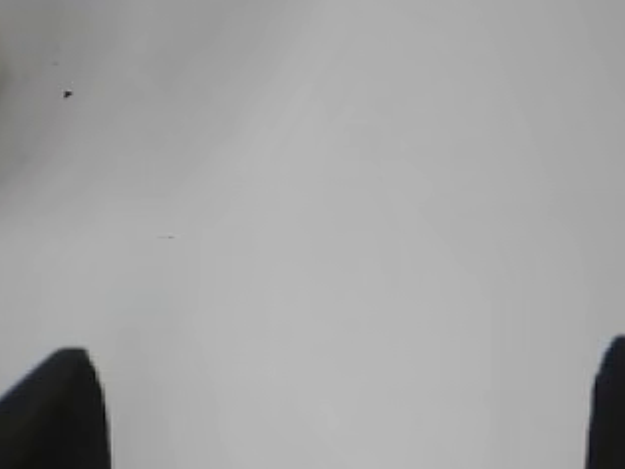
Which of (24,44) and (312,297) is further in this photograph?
(24,44)

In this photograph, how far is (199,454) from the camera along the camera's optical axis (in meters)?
0.33

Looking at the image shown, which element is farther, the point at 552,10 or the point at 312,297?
the point at 552,10

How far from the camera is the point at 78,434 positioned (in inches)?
4.30

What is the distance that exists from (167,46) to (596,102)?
0.18 meters

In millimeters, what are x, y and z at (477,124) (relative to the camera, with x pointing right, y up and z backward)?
(68, 46, -398)

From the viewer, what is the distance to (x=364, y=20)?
1.412 feet

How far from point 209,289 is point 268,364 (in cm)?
3.8

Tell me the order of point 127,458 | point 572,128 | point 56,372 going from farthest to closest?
point 572,128 → point 127,458 → point 56,372

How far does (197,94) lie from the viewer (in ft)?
1.35

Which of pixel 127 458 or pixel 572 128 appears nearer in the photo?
pixel 127 458

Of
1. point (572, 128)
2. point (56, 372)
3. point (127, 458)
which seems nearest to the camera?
point (56, 372)

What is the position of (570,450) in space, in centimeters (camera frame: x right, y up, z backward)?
(8.7, -7.2, -32.5)

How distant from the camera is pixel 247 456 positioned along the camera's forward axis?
32.8 cm

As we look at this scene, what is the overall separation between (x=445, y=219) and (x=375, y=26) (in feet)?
0.34

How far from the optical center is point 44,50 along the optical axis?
0.43 metres

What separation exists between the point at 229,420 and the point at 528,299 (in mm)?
117

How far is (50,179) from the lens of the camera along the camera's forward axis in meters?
0.39

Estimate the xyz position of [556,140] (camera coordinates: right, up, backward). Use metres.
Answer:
(0.100, 0.039, -0.393)

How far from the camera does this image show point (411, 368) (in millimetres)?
343

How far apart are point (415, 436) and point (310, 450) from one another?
1.41 inches

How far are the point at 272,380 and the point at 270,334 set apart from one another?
0.02 m

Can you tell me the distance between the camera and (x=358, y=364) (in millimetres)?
345
